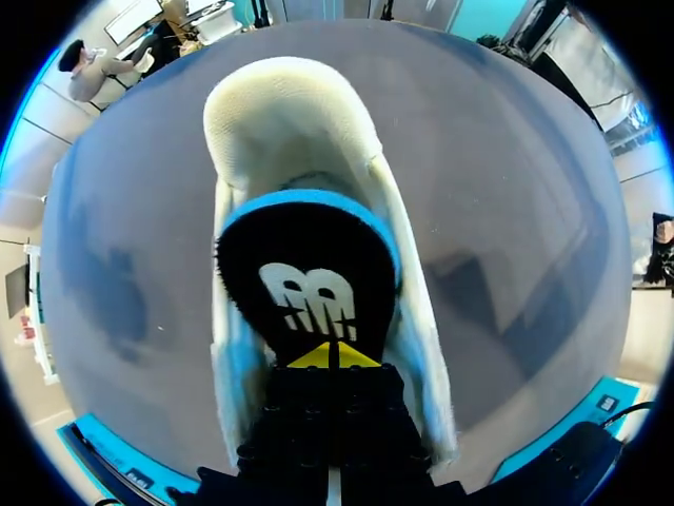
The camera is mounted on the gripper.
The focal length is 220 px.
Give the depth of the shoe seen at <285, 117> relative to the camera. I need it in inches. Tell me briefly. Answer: The range from the camera to the shoe seen at <285, 117> is 2.0 inches.
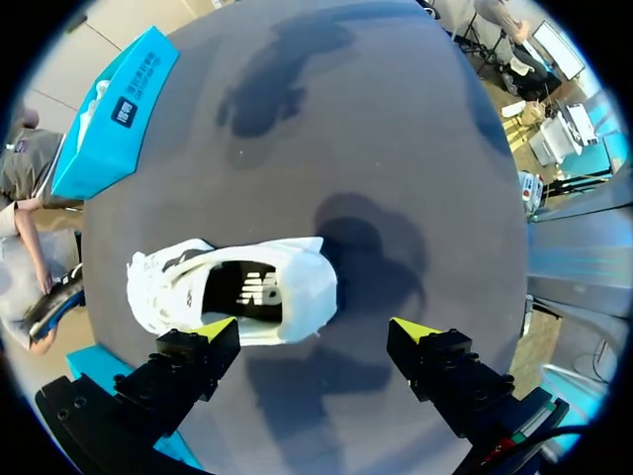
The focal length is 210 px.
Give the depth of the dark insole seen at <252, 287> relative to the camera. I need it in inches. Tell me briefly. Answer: The range from the camera to the dark insole seen at <252, 287> is 7.3 inches.
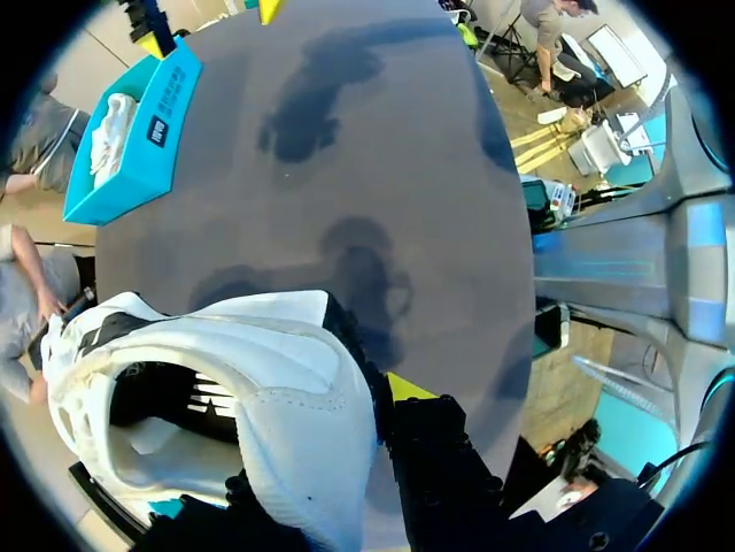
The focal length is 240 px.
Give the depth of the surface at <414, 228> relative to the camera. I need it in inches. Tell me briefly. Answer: The range from the camera to the surface at <414, 228> is 13.6 inches.
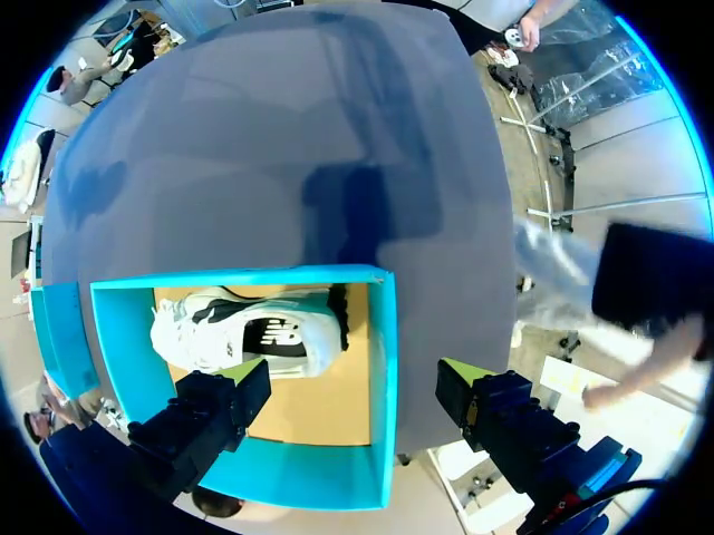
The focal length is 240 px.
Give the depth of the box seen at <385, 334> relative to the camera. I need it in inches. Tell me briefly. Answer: The range from the camera to the box seen at <385, 334> is 6.7 inches.
